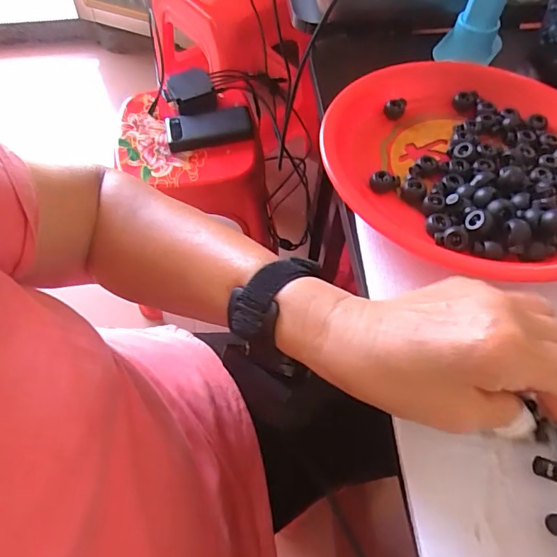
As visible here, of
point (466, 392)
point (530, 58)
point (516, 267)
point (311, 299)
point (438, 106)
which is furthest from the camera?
point (530, 58)

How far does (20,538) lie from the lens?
0.642ft

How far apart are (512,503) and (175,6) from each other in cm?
107.4

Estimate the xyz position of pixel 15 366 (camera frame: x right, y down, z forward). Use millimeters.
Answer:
(-122, 40, 212)

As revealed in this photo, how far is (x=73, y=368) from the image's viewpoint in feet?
0.80

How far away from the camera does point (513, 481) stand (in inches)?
10.88

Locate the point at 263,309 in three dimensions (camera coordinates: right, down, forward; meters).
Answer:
(-0.009, 0.016, 0.269)

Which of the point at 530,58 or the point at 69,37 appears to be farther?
the point at 69,37

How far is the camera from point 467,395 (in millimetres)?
234

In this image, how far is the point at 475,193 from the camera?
33.9 centimetres

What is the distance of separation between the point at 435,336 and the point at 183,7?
993 mm

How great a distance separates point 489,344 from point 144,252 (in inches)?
8.37

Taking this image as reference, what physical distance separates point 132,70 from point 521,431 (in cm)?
168.2

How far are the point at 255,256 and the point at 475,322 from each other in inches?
5.08

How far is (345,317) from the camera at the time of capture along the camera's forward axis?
0.26 m

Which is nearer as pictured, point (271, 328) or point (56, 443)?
point (56, 443)

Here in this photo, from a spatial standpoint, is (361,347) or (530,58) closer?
(361,347)

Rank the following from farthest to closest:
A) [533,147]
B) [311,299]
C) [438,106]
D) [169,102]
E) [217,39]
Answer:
[217,39]
[169,102]
[438,106]
[533,147]
[311,299]

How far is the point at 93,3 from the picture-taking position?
1375 mm

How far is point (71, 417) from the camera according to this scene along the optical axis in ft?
0.74

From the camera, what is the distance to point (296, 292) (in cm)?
27.0

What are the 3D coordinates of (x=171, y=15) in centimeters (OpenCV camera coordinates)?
(-24.5, -60.4, 98.3)

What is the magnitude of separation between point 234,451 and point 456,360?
0.26 m
